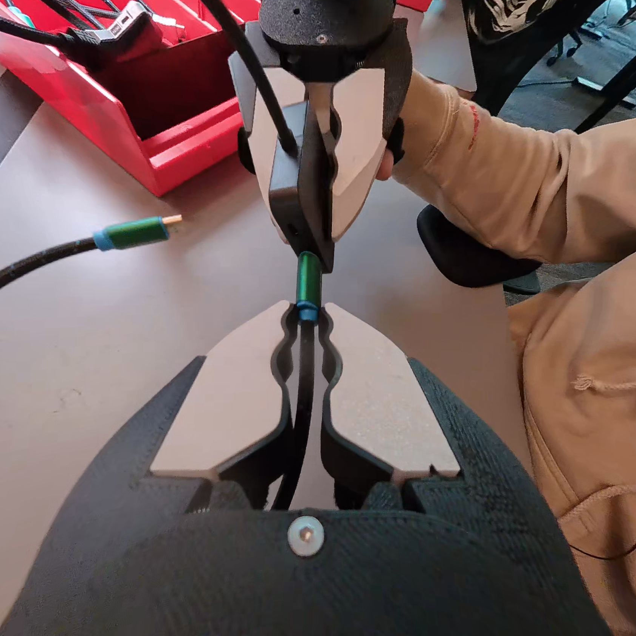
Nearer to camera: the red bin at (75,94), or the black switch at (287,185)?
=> the black switch
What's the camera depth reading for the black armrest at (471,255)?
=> 0.377m
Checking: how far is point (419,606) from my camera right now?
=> 0.042m
